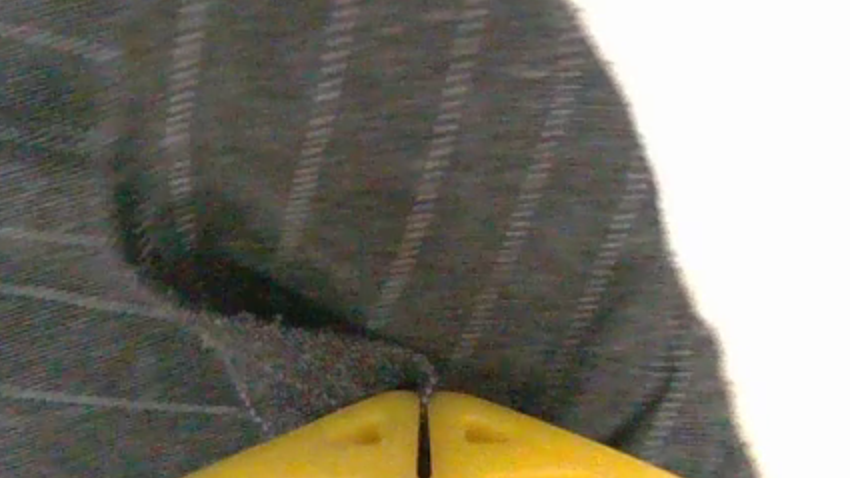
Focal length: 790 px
Input: Is the fabric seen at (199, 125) leftwards compared to the claw?
Output: yes
Input: The fabric: does the gripper go up or down in its camera picture to point straight at it?
Output: up
